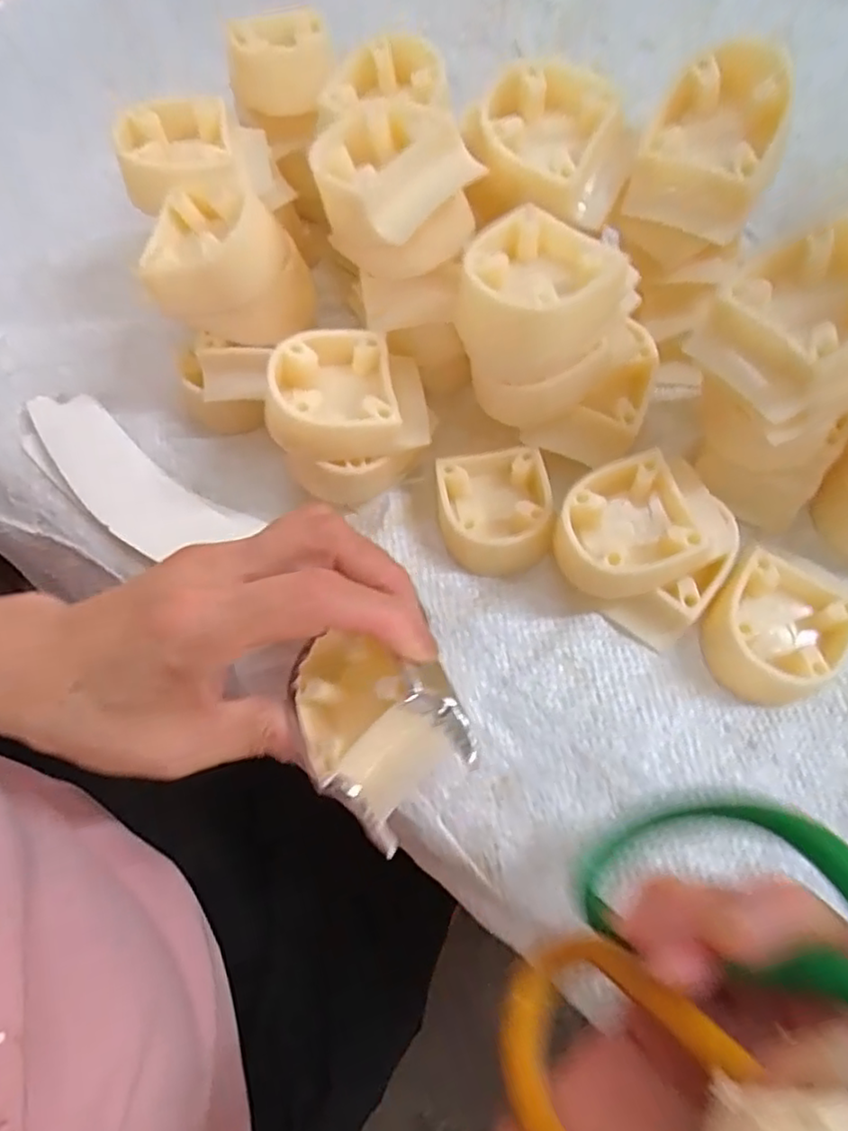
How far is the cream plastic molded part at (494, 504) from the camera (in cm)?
27.2
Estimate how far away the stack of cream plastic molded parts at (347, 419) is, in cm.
26.7
